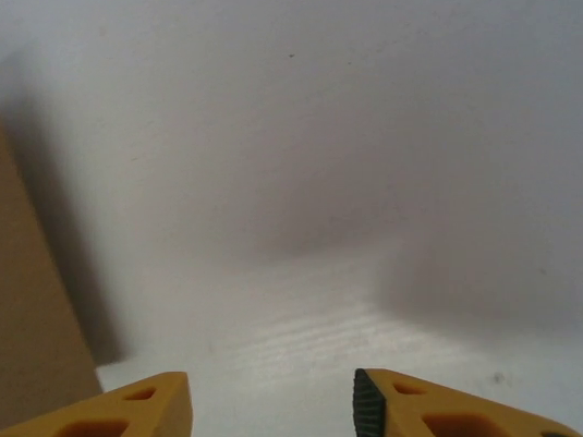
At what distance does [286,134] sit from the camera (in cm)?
10.2

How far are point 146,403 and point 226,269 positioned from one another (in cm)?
4.8

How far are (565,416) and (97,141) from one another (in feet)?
0.46

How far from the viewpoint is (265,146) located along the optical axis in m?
0.10

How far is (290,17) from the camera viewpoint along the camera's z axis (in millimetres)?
95

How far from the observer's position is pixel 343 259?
107 mm

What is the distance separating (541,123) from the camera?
0.09 m

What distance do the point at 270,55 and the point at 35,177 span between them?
8.5cm

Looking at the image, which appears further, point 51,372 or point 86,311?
point 86,311

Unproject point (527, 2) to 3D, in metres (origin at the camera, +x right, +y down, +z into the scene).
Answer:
(0.045, -0.041, 0.082)

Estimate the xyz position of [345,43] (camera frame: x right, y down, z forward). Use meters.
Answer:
(0.012, -0.038, 0.093)

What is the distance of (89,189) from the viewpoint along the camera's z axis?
12.4 cm

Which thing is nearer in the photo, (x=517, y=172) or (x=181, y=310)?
(x=517, y=172)

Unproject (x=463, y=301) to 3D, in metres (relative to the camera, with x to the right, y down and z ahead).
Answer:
(0.041, 0.020, 0.101)

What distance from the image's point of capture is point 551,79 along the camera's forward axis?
0.08 metres

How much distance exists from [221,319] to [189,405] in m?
0.04

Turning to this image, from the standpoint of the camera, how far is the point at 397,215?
100 mm

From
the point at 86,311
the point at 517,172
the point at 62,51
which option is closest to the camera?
the point at 517,172

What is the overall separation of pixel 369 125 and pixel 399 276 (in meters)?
0.04

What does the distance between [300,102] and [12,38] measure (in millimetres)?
85

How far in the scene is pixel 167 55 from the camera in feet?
0.34

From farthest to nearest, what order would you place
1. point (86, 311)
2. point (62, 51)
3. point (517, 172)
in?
point (86, 311), point (62, 51), point (517, 172)

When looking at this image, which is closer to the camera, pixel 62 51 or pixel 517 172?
pixel 517 172
